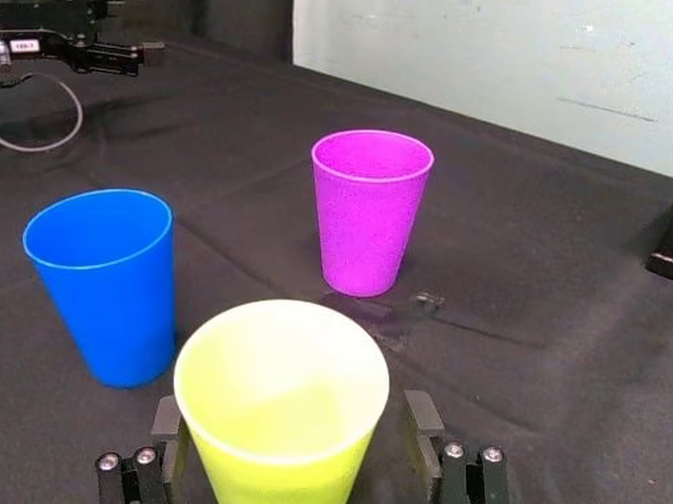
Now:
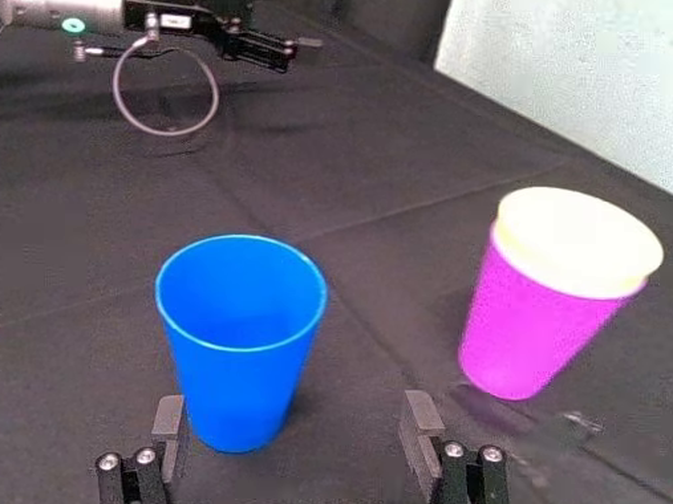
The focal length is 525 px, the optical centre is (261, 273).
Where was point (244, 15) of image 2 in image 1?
[88, 30]
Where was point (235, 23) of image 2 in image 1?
[80, 38]
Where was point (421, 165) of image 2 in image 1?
[280, 138]
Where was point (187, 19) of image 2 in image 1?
[36, 41]
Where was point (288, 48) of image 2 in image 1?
[134, 53]
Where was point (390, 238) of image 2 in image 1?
[258, 198]
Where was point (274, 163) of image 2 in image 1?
[146, 160]
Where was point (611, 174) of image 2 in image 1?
[442, 117]
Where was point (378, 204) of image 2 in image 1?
[245, 175]
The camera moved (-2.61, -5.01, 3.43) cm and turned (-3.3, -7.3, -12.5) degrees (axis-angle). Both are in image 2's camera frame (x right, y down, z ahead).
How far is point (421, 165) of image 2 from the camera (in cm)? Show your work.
In image 1: (280, 138)
Lens distortion: small
With the camera's turn undone = (280, 138) rotated by (3.3, 7.3, 12.5) degrees = (381, 118)
Shift in y = 118 - 165 = -47 px
Pixels from centre = 118 - 273 = -155 px
Depth = (focal length · move down - pixels from centre · move ahead) / shift = (525 · (-5.01) - (-155) · 3.43) / (-47) = (-2630.25 - (-531.65)) / (-47) = -2098.6 / (-47) = 44.7 cm
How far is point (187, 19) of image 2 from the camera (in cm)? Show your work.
In image 1: (36, 41)
Lens distortion: small
With the camera's turn undone = (36, 41) rotated by (3.3, 7.3, 12.5) degrees = (163, -22)
Shift in y = -22 - 19 = -41 px
Pixels from centre = -22 - 273 = -295 px
Depth = (focal length · move down - pixels from centre · move ahead) / shift = (525 · (-5.01) - (-295) · 3.43) / (-41) = (-2630.25 - (-1011.85)) / (-41) = -1618.4 / (-41) = 39.5 cm
